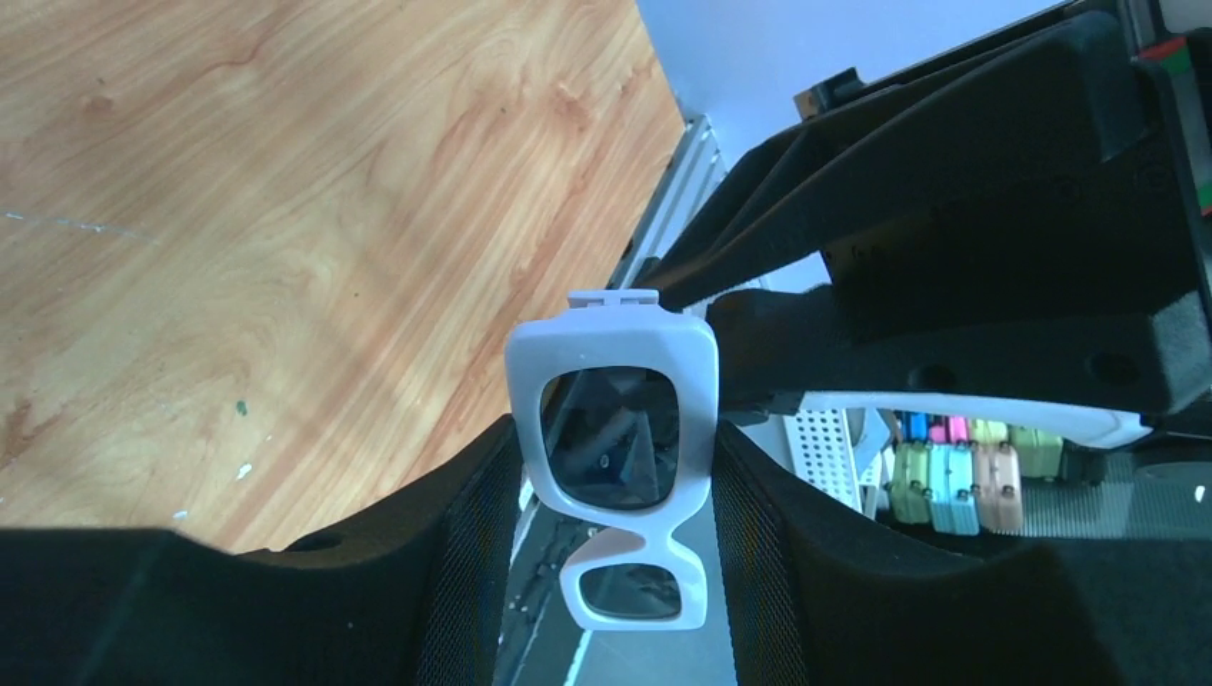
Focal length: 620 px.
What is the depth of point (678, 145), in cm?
61.2
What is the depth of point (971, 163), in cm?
10.9
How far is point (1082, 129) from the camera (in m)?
0.096
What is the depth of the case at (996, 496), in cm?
380.9
